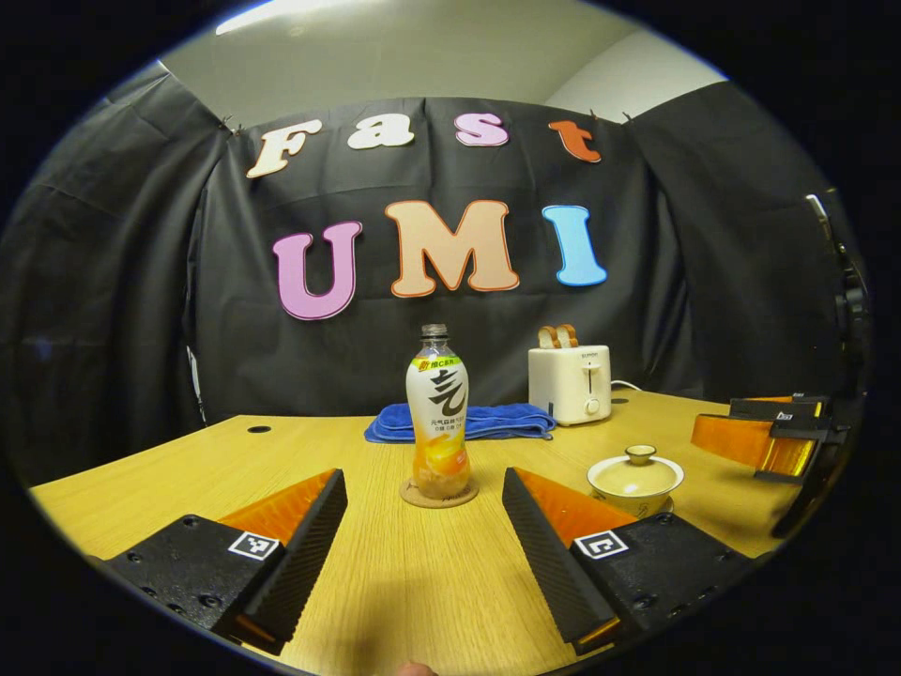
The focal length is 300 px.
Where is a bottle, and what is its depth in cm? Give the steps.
Pixel: (436, 374)
Endpoints: (410, 412), (465, 411)
Size in the image = sqrt((465 - 410)**2 + (412 - 411)**2) = 55 px
Real size ~ 5.2 cm
Distance from the camera = focal length * real size / size in the image = 300 * 5.2 / 55 = 28.4 cm
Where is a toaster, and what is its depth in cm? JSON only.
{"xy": [570, 369], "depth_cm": 49.6}
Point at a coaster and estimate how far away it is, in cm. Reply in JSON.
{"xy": [411, 494], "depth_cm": 29.0}
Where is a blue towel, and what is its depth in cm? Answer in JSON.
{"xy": [507, 421], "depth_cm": 49.8}
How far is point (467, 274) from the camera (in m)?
0.777
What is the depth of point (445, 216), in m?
0.779
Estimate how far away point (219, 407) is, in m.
0.699
